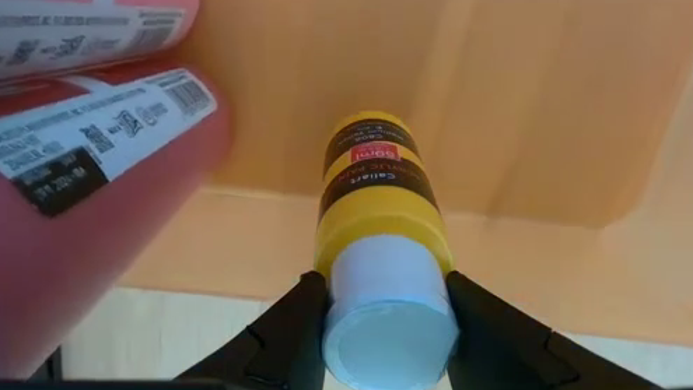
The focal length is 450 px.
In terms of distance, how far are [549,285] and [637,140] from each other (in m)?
0.072

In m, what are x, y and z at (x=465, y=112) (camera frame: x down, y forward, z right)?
(-0.032, 0.178, 0.046)

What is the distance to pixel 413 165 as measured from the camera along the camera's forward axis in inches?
5.20

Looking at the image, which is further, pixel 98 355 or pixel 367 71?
pixel 98 355

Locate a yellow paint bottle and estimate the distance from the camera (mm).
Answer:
[378,201], 109 mm

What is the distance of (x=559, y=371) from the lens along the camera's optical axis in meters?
0.061

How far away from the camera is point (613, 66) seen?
0.172 metres

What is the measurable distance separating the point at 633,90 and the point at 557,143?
33 mm

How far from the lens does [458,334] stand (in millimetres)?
87

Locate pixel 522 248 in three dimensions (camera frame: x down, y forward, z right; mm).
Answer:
(24, 200, 78)

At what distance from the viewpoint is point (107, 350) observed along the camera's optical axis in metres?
0.221

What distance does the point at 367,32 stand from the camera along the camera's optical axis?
6.60 inches

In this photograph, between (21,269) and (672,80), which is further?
(672,80)

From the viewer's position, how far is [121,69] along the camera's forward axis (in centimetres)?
13.7

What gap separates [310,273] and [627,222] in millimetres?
158

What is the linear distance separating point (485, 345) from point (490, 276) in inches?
5.35

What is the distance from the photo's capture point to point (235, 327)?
21.6 cm

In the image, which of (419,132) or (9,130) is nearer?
(9,130)
